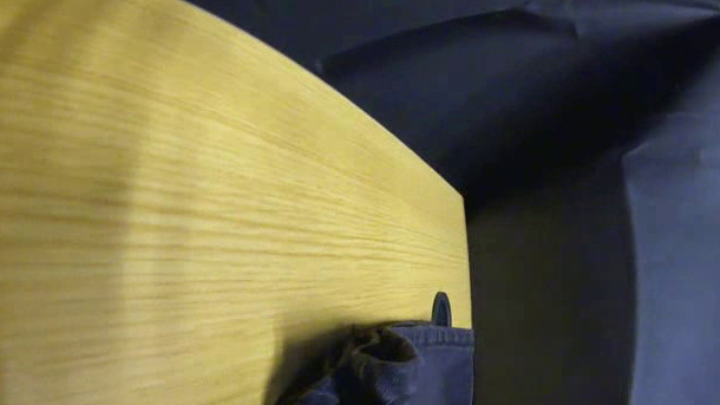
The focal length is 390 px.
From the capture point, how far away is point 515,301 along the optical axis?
498 mm

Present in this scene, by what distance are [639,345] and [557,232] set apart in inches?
8.28

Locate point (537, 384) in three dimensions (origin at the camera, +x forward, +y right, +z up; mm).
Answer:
(432, 258, -274)

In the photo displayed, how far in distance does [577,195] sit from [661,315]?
0.217 meters

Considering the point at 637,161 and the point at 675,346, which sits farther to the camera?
the point at 637,161

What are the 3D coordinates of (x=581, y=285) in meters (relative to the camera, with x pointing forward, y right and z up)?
(0.438, 0.301, -0.108)

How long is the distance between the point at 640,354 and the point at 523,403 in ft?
0.639

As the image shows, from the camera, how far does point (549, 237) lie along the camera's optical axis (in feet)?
1.608

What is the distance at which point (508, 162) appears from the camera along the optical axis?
0.561 metres

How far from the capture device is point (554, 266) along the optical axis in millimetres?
474

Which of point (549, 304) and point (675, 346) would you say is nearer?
point (675, 346)

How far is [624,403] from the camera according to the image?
0.327 meters

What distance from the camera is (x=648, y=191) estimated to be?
0.386 m

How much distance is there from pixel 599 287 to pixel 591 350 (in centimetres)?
9.5

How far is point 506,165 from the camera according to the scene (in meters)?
0.562

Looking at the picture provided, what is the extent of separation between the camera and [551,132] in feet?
1.692
